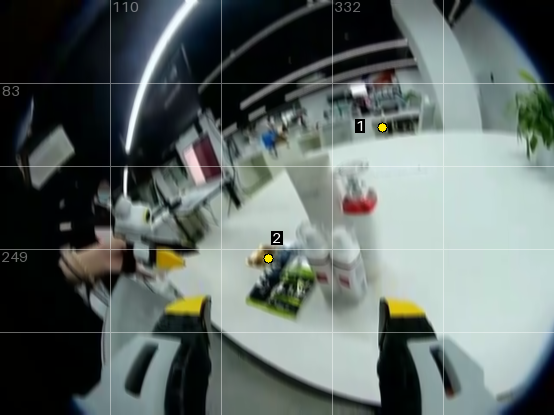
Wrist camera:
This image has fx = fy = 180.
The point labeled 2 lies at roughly 38.7 centimetres from the camera.
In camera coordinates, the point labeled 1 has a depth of 231.3 centimetres.
